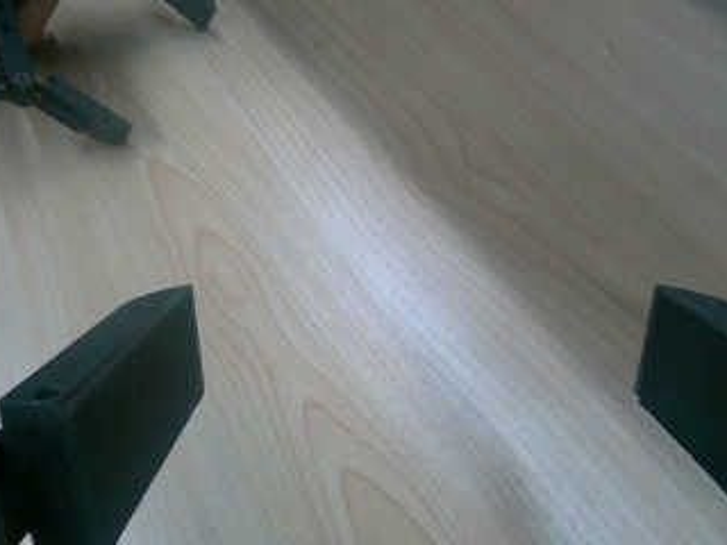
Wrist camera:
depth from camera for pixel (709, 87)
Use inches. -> Maybe 9.4in.
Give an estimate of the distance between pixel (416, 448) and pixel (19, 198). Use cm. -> That's roughly 24.8cm.
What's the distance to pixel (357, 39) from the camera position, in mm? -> Around 291mm.
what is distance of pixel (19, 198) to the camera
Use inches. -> Estimated at 10.6in.
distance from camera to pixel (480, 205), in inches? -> About 8.8in.
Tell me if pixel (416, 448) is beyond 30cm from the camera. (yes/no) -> No.
